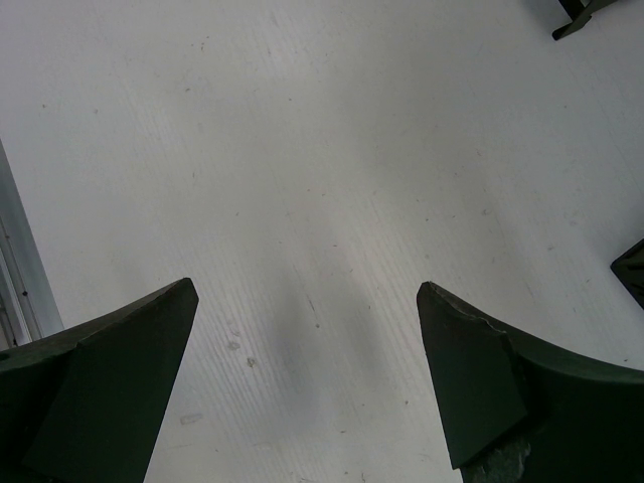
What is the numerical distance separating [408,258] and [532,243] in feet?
0.268

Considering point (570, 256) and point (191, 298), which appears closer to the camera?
point (191, 298)

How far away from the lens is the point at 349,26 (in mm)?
274

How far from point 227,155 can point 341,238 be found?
95 mm

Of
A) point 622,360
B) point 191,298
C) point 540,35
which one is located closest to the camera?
point 191,298

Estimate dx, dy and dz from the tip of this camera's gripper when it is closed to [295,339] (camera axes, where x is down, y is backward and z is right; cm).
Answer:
(4.2, -10.2, -1.1)

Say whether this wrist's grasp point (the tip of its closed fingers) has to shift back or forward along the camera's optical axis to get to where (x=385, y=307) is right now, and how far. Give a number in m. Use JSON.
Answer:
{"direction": "forward", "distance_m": 0.102}

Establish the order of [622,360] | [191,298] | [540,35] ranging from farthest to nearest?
[540,35]
[622,360]
[191,298]

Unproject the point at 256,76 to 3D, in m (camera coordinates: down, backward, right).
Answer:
(-0.118, -0.272, -0.046)

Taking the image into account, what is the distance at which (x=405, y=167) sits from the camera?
26.2cm

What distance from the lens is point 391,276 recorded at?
0.833 ft

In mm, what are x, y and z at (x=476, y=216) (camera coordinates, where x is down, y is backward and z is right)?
(-20, -257, 101)

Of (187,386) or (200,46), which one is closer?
(187,386)

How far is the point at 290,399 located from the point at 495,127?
0.734 feet

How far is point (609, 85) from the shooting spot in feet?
0.866

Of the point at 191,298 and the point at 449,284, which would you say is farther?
the point at 449,284

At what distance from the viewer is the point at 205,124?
0.269 meters

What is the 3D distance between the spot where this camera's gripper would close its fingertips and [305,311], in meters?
0.107

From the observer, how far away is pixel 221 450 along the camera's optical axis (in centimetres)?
24.5

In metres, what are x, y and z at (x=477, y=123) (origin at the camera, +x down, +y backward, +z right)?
(-0.084, -0.264, 0.104)

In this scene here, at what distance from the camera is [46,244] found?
263mm

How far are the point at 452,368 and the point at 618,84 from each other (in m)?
0.266

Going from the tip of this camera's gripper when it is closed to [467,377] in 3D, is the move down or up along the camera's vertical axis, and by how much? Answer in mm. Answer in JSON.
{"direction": "down", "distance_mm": 17}

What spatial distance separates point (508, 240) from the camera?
25.4 cm

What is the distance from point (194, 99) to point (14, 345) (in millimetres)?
205

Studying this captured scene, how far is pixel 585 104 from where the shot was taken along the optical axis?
0.263 meters

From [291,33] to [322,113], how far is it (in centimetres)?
6.3
